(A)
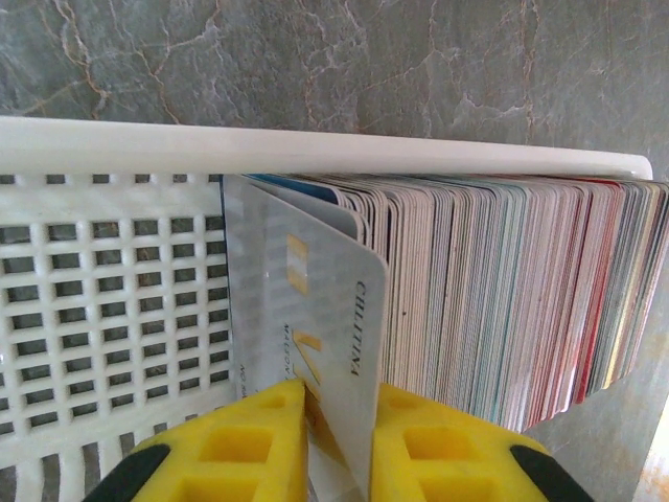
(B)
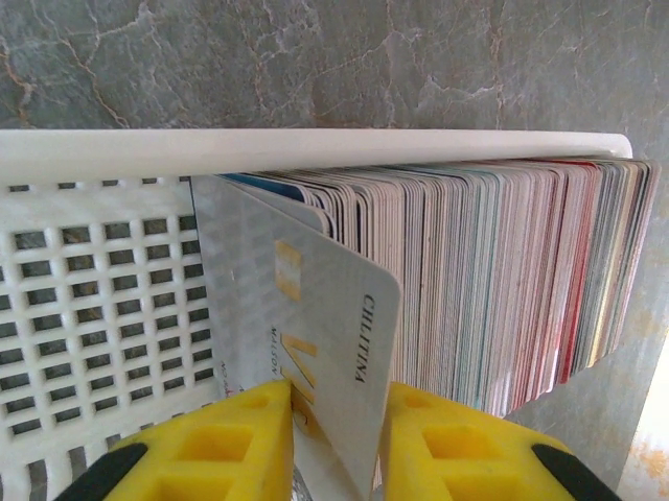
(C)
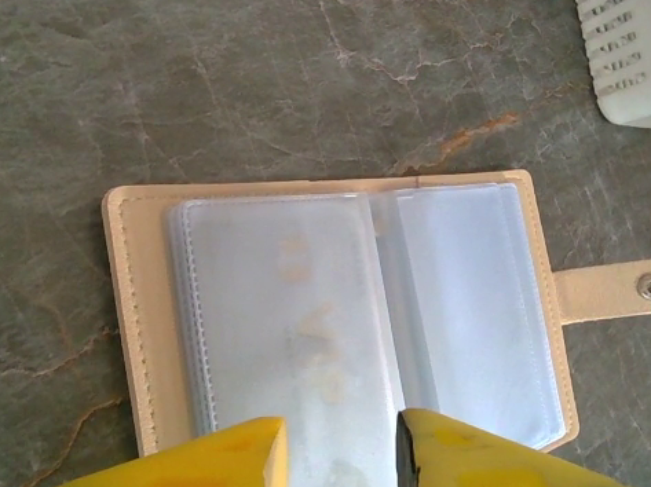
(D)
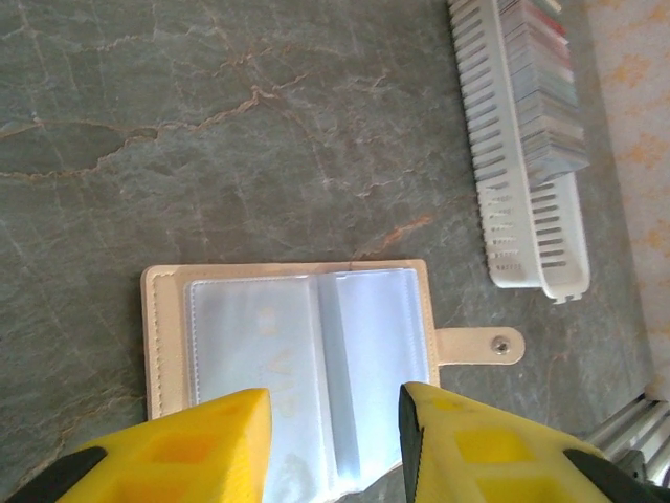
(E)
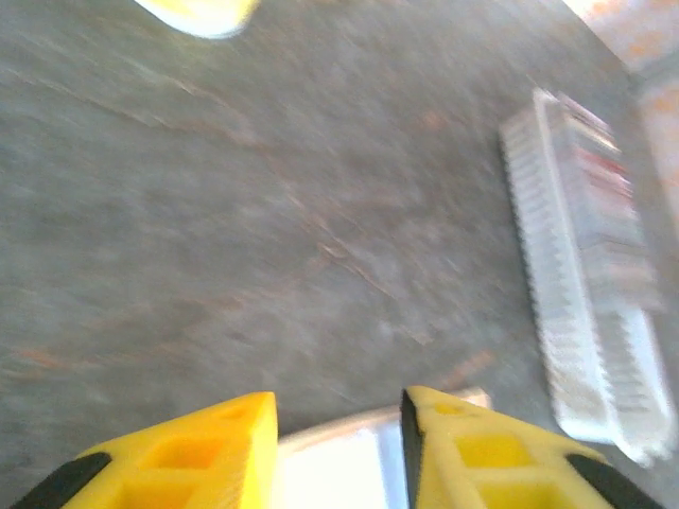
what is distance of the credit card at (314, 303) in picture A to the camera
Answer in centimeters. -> 8.0 centimeters
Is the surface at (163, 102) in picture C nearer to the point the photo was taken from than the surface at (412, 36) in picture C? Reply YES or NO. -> YES
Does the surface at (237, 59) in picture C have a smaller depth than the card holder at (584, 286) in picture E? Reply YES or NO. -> YES
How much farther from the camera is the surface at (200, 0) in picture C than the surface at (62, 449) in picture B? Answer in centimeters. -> 3.6 centimeters
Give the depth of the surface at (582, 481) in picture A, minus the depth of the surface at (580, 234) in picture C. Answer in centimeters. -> 11.3 centimeters
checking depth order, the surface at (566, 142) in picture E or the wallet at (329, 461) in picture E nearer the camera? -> the wallet at (329, 461) in picture E
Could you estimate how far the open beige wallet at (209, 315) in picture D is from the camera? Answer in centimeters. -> 14.6 centimeters
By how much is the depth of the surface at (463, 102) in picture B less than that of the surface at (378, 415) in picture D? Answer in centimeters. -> 2.6 centimeters
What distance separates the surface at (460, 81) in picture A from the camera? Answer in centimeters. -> 15.7 centimeters
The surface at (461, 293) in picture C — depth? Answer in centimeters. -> 17.6 centimeters
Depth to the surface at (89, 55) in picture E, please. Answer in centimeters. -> 16.5 centimeters
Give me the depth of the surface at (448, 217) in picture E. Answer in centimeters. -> 28.0 centimeters
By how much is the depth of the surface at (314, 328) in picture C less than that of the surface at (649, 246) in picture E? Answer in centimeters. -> 38.7 centimeters
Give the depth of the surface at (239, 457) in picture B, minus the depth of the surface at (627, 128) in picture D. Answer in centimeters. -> -59.7 centimeters
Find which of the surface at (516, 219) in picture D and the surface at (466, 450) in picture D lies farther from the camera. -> the surface at (516, 219) in picture D
